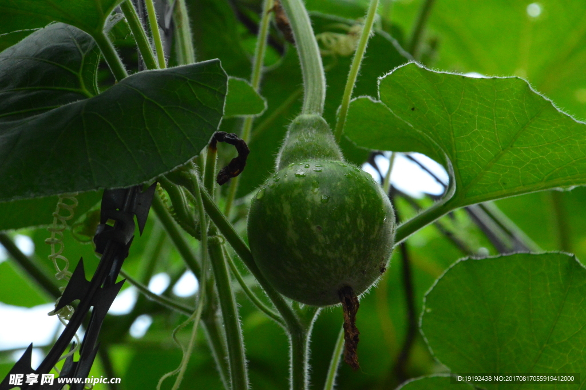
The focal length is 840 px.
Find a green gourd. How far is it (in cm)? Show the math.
Position in the image: (320, 220)
Endpoints: (304, 114), (331, 304)
Size in the image = √((331 - 304)² + (304 - 114)²) = 192 px
True size ≈ 10.0 cm
Depth = focal length · true size / size in the image = 840 · 10.0 / 192 = 43.8 cm
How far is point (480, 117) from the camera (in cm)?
51.4
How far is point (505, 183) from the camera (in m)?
0.548
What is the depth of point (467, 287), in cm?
59.2
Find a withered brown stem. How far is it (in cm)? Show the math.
Position in the image: (349, 325)
Endpoints: (347, 286), (354, 370)
Size in the image = √((354 - 347)² + (370 - 286)²) = 84 px
True size ≈ 4.4 cm
Depth = focal length · true size / size in the image = 840 · 4.4 / 84 = 44.0 cm
